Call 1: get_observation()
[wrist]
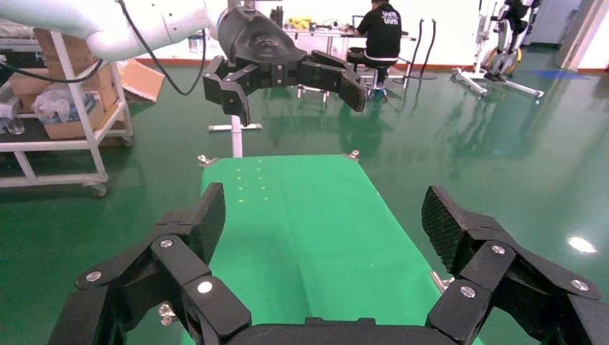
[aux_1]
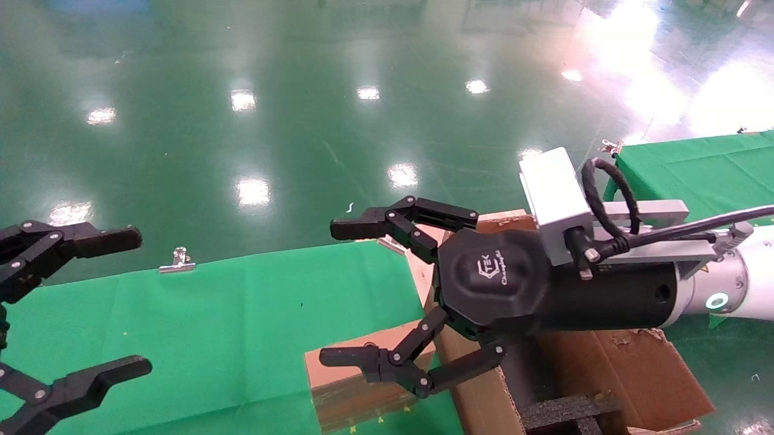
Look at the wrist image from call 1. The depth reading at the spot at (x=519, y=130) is 301 centimetres.
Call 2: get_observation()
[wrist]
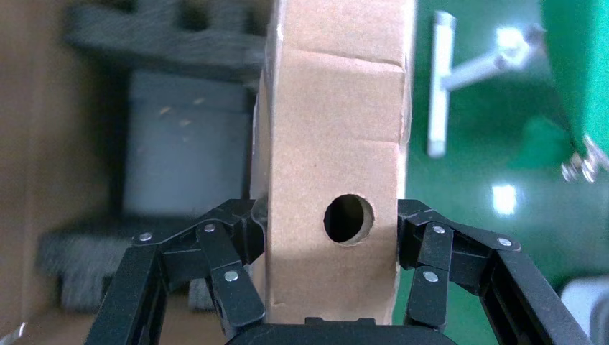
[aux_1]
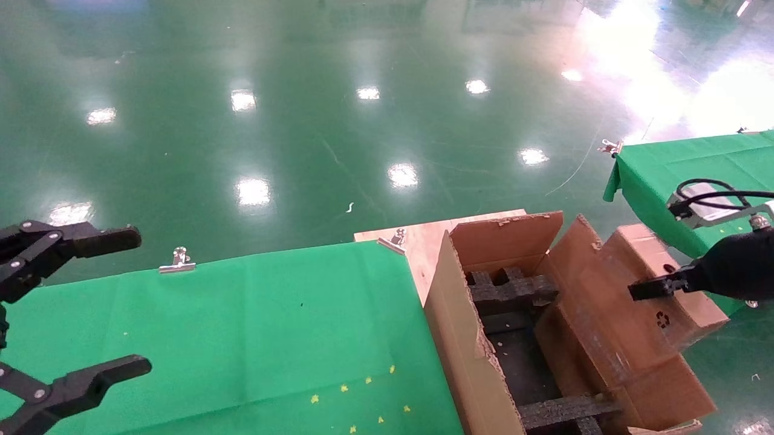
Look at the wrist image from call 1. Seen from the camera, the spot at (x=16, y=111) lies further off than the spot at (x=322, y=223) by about 93 centimetres.
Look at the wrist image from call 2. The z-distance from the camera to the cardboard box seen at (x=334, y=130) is 12 centimetres.
